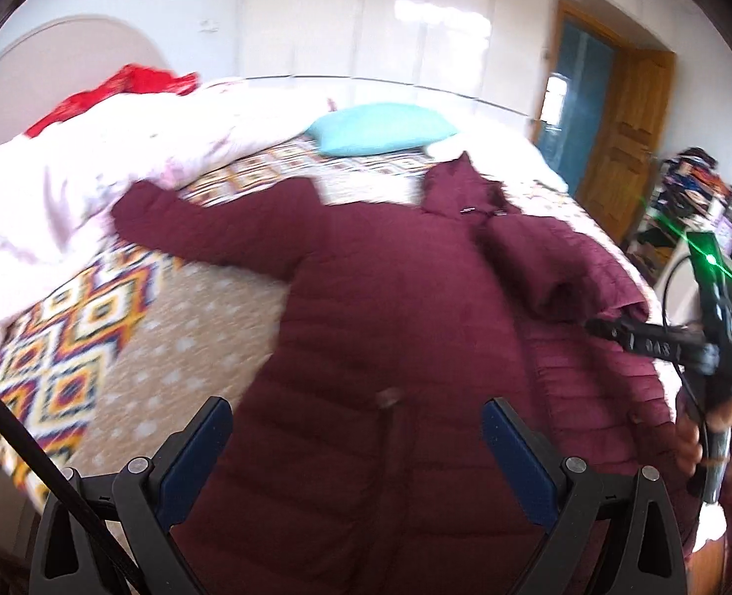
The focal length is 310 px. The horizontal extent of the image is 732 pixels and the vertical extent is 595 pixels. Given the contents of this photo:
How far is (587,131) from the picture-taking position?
2248 millimetres

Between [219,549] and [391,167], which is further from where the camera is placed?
[391,167]

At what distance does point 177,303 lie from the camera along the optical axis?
0.309 m

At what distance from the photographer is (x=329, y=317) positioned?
11.50 inches

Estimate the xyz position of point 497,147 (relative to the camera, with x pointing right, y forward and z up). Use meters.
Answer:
(0.413, 0.813, 0.475)

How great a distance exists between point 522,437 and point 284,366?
20.2 cm

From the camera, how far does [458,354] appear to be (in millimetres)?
281

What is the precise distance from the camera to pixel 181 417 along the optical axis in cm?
21.1

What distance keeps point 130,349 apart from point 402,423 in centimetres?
28.8

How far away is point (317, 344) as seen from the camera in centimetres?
26.6

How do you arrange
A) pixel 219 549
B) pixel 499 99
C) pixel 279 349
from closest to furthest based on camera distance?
pixel 219 549
pixel 279 349
pixel 499 99

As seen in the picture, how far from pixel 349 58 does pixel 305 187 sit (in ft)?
6.126

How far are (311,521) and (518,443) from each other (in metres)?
0.146

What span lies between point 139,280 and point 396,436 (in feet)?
1.251

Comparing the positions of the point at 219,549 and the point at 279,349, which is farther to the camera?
the point at 279,349

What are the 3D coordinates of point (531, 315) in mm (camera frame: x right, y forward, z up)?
(205, 337, -20)

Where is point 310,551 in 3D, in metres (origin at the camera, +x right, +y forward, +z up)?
(-0.033, 0.135, -0.153)

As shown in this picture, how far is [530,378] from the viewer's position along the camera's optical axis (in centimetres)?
26.5

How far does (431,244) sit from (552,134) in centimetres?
316.6

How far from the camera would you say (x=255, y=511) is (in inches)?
5.83

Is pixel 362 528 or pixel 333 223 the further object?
pixel 333 223

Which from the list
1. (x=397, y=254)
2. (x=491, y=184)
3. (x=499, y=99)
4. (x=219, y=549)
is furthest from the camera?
(x=499, y=99)

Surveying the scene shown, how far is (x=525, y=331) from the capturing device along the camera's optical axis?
0.315 m
